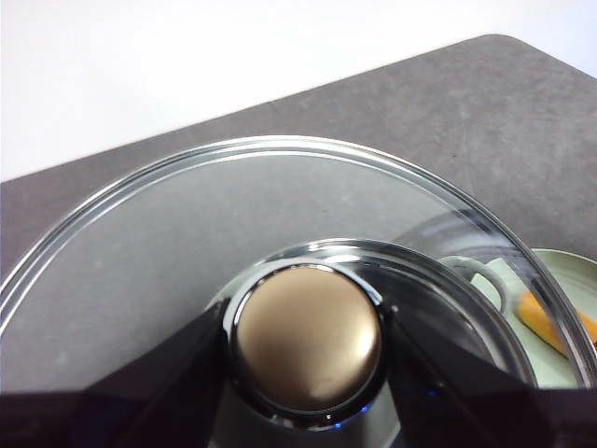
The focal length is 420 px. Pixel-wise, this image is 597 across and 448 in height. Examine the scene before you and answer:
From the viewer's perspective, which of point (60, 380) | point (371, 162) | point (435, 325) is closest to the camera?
point (435, 325)

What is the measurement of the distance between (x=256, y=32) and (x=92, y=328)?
0.491 metres

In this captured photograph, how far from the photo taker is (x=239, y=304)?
0.358ft

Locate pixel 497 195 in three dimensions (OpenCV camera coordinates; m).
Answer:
(0.274, -0.042, 0.607)

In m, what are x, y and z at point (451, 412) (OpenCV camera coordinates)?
(0.027, 0.035, 0.079)

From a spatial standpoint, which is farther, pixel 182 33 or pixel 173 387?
pixel 182 33

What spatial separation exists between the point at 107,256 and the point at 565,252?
20.55 inches

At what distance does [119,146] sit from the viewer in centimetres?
68.2

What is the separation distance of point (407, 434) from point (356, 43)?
782mm

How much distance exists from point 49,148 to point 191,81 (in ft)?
0.762

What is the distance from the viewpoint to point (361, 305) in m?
0.108

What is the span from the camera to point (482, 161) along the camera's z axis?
662 mm

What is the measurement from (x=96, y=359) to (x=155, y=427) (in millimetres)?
433

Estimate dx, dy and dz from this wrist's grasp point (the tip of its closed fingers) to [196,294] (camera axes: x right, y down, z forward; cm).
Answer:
(-11.8, 4.8, 32.5)

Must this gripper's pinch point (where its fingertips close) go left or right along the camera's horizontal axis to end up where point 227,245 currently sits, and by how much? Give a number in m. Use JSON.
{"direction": "left", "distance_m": 0.084}

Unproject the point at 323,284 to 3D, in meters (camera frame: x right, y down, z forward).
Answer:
(0.005, 0.015, 0.110)

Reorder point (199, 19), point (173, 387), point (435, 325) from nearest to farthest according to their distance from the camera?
point (173, 387) < point (435, 325) < point (199, 19)

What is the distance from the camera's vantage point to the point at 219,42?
25.66 inches

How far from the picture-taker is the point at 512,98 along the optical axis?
0.786 m

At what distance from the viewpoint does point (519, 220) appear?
571 mm

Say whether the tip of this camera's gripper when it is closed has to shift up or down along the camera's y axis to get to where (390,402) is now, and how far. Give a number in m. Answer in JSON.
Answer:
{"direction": "down", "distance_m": 0.025}

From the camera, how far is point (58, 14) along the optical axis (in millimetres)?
526

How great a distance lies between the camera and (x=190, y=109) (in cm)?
70.2

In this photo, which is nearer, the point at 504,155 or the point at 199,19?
the point at 199,19

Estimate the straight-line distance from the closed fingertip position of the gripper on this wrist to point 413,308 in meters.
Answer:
0.058

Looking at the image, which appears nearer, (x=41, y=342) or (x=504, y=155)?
(x=41, y=342)

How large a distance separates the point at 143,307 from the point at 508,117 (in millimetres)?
662
